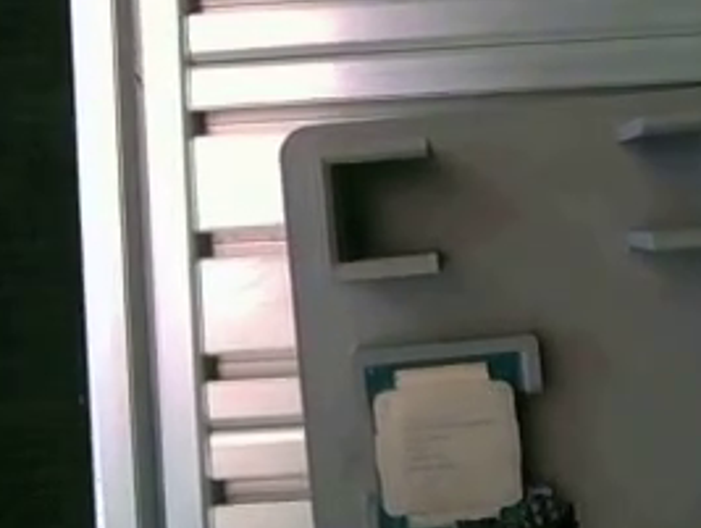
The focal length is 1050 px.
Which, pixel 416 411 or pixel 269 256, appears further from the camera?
pixel 269 256

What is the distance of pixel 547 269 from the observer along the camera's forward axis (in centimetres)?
33.0

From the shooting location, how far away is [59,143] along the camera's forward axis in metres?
1.197

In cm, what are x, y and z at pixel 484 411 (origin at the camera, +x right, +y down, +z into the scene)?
(4.1, 4.4, 31.9)

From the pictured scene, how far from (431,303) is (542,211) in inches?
1.80

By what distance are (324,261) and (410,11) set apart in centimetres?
9.4

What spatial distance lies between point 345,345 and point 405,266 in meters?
0.051

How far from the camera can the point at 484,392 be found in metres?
0.319

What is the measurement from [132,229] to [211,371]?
2.09 inches

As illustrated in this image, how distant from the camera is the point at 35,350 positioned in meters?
1.214

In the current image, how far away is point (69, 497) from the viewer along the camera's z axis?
121.9cm

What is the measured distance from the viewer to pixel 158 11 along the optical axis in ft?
1.116

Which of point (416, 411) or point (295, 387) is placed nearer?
point (416, 411)

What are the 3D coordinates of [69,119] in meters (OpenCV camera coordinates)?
(-0.315, -0.165, 1.194)

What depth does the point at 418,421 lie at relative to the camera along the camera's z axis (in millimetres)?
320

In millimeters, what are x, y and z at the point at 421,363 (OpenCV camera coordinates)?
(22, 30, 323)

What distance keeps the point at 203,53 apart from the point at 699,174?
0.542ft

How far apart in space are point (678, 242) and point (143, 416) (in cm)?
18.1

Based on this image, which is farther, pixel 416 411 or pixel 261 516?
pixel 261 516

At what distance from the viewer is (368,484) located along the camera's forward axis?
1.102 ft

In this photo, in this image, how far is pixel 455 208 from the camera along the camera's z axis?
0.331 m
